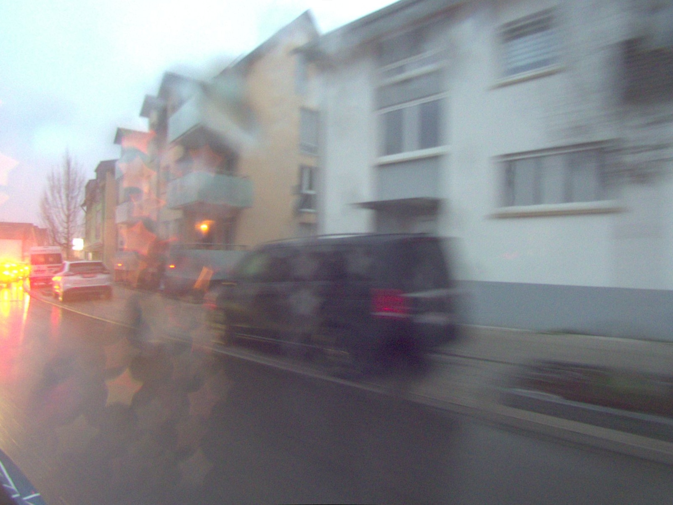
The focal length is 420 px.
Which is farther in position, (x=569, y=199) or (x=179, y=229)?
(x=179, y=229)

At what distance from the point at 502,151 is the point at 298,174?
12.5 meters

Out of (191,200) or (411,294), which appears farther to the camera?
(191,200)

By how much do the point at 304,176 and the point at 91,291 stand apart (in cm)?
1067

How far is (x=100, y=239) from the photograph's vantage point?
3134 cm

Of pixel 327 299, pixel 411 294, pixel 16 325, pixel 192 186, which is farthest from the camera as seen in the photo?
pixel 192 186

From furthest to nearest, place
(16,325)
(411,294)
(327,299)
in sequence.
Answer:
(16,325) → (327,299) → (411,294)

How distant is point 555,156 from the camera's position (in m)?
8.46

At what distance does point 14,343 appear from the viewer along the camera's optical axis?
812cm

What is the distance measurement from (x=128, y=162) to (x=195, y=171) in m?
11.4

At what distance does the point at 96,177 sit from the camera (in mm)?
34293

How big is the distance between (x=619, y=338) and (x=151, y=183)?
22.4 meters

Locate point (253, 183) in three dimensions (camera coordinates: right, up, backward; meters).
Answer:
(-3.61, 2.92, -18.15)

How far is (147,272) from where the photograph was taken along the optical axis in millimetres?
22004

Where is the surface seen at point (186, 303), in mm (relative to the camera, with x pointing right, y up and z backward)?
(-5577, -1828, -15544)

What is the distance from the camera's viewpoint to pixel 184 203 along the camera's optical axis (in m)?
16.6

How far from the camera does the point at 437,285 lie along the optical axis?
215 inches

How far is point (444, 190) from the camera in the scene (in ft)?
32.7

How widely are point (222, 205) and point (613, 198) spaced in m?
12.7

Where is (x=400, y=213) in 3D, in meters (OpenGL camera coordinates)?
(1.63, 0.95, -10.76)

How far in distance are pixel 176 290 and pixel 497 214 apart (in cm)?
1522

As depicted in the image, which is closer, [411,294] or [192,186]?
[411,294]

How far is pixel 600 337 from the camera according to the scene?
7.73 metres
